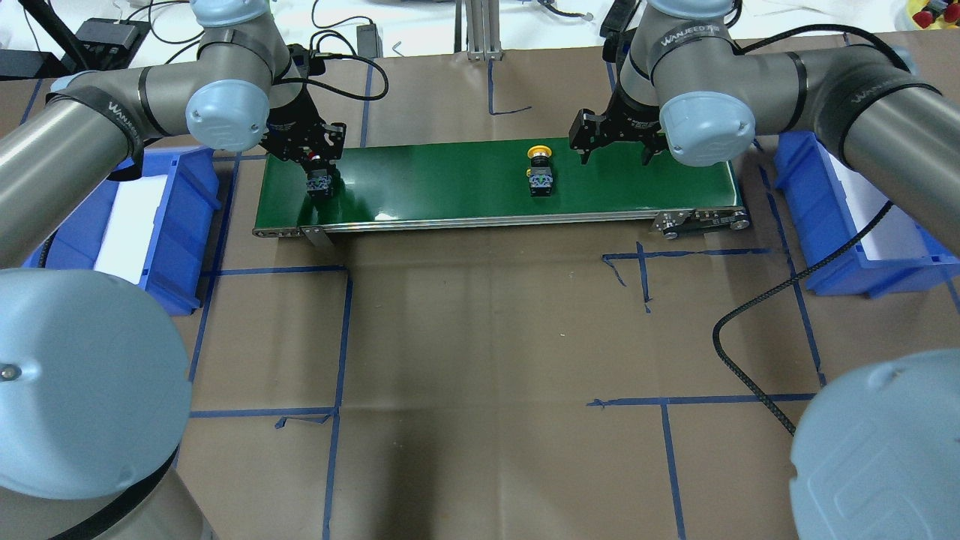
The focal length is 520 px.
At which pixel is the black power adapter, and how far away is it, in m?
(370, 44), 1.208 m
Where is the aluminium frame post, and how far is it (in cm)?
(483, 22), 98.6 cm
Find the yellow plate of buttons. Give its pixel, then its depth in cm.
(926, 14), 112.5 cm
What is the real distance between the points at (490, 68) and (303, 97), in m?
0.461
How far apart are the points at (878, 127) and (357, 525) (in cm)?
74.3
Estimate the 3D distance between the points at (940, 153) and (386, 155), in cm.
73.3
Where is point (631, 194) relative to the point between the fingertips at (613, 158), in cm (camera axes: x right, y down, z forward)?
4.2, 4.7, 5.4
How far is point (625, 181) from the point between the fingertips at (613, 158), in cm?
8.4
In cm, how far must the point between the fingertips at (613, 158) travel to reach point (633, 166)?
9.3
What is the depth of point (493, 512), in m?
0.724
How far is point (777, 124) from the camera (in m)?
0.488
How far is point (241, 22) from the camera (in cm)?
57.4
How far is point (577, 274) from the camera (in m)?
0.868
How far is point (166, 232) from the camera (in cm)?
81.4
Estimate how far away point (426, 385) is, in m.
0.803
